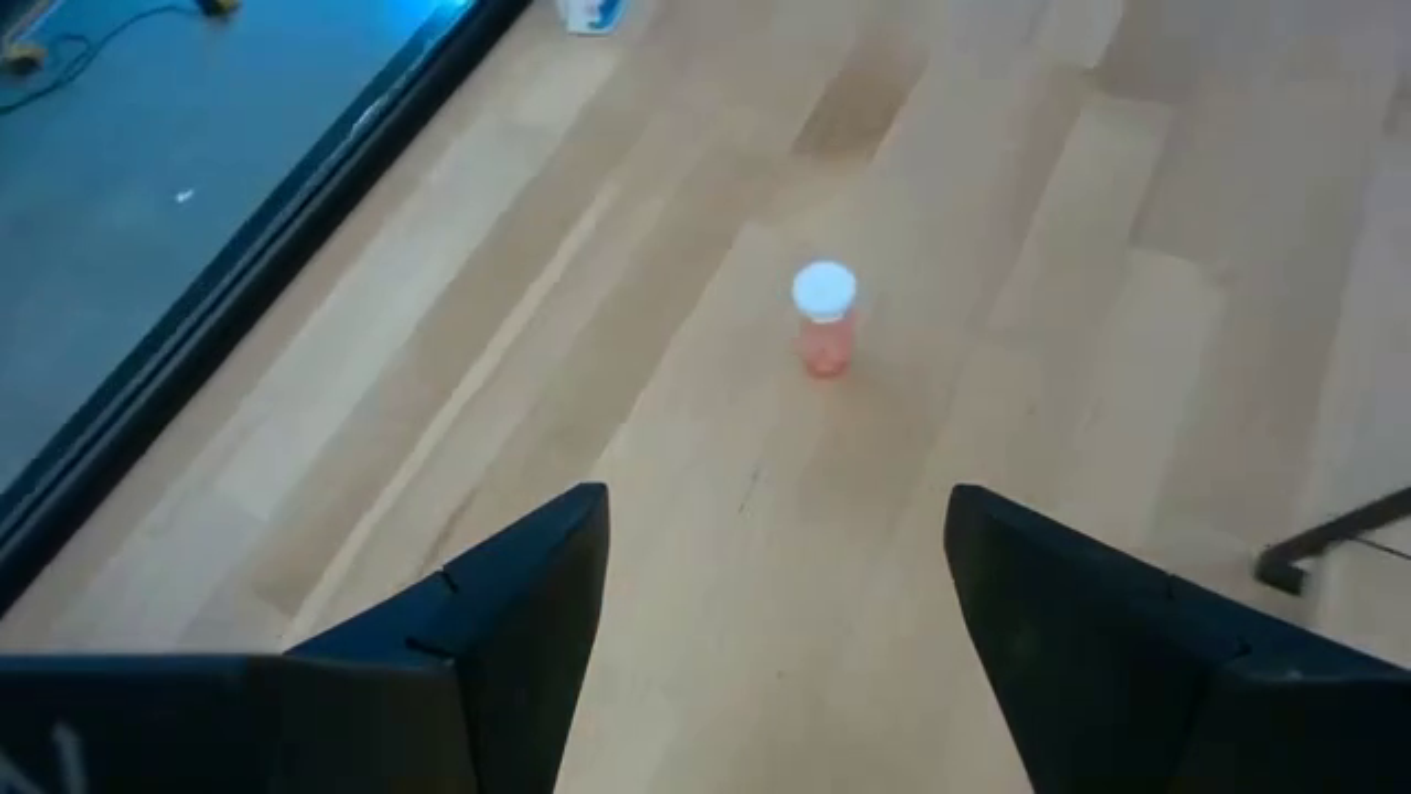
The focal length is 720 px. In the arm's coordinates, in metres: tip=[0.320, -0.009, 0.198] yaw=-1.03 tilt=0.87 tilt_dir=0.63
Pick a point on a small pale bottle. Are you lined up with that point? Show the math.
Small pale bottle: pixel (825, 283)
Spot straight below the gripper: (792, 702)
Offset right in the picture: about 0.023 m
Offset up in the picture: about 0.157 m
Picture right, in the arm's axes = (cos(yaw), sin(yaw)) = (cos(-1.03), sin(-1.03)) = (0.515, -0.857)
Picture up, in the arm's axes = (-sin(yaw), cos(yaw)) = (0.857, 0.515)
Move = offset right * picture right + offset up * picture up = 0.023 * (0.515, -0.857) + 0.157 * (0.857, 0.515) = (0.146, 0.061) m
New position = tip + move = (0.320, -0.009) + (0.146, 0.061) = (0.466, 0.052) m
Distance to move = sqrt(0.146^2 + 0.061^2) = 0.158 m
Lined up (within 0.02 m)? 0.158 >= 0.02, so no
